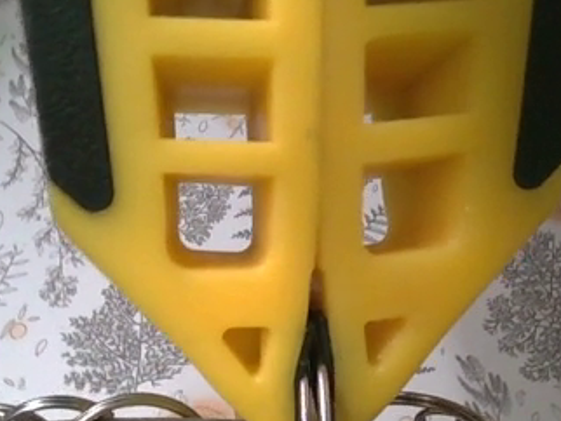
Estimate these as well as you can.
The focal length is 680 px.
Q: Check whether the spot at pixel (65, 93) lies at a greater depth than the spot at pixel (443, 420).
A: nope
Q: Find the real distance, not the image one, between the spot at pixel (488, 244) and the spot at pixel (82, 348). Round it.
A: Approximately 27 cm.
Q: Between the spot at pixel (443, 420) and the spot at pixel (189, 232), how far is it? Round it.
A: It's about 15 cm.
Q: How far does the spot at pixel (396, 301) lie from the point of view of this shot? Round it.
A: It's roughly 7 cm from the lens.
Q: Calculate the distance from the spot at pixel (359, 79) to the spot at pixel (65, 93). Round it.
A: 3 cm
